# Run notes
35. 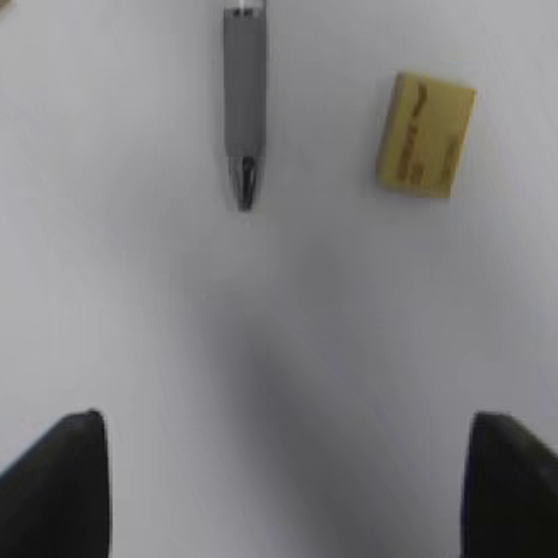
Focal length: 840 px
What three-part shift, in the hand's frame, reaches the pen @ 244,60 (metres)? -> The move is 0.010 meters to the left, 0.041 meters up and 0.137 meters forward.
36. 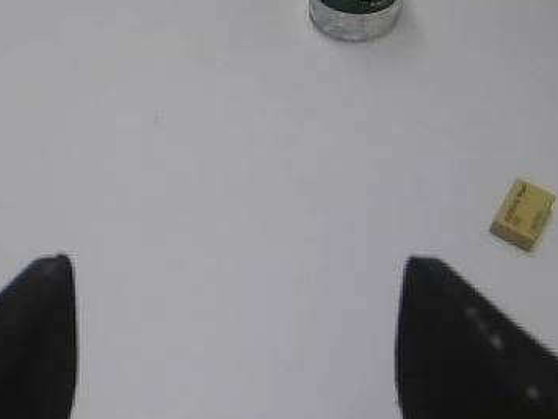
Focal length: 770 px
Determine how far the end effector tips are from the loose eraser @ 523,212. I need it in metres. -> My estimate: 0.312 meters.
